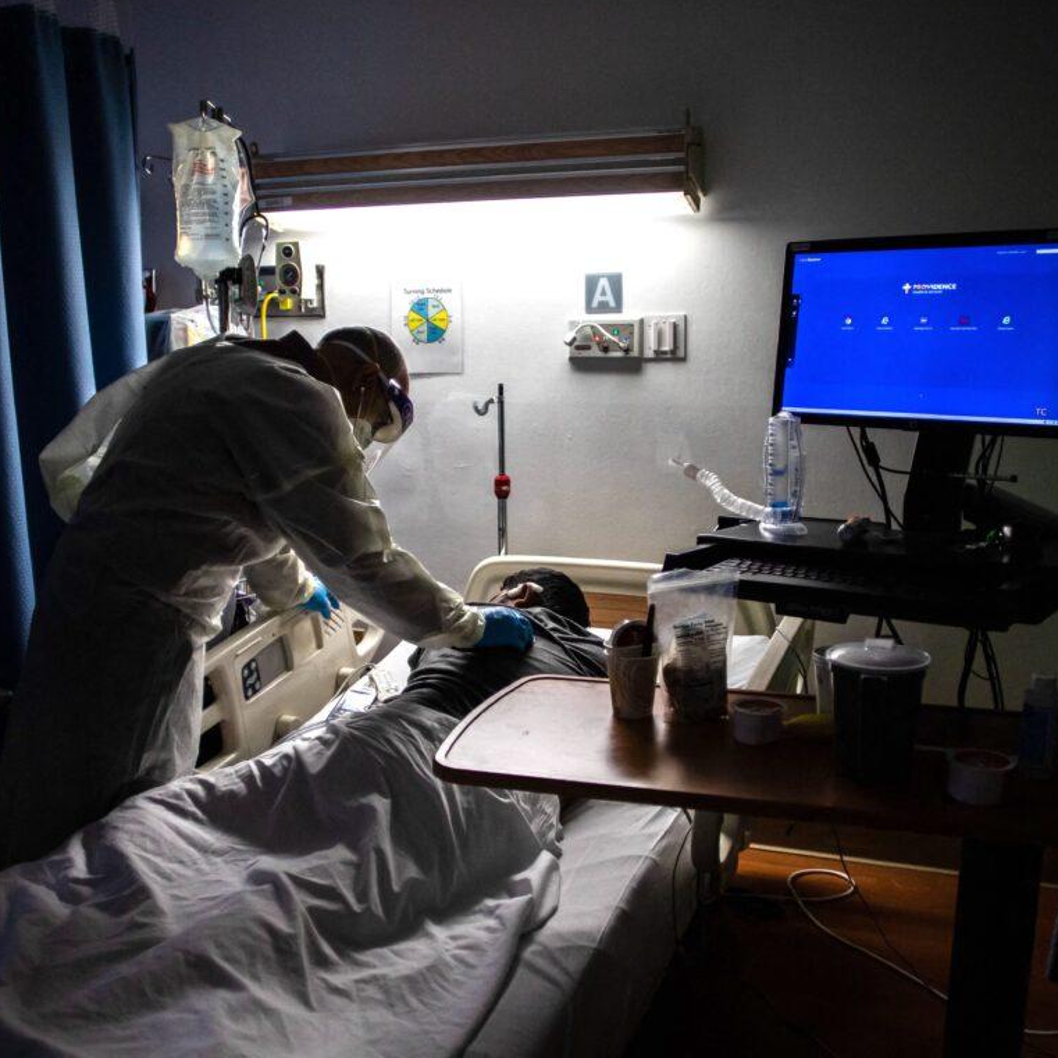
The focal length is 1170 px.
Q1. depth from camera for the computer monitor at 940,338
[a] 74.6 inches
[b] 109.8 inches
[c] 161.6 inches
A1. a

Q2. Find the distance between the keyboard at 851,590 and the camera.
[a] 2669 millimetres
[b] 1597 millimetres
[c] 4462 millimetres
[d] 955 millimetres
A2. b

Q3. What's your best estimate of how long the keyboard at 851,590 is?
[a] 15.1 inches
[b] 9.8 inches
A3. a

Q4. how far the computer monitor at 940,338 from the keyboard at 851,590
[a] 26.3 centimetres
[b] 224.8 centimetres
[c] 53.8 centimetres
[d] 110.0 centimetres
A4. c

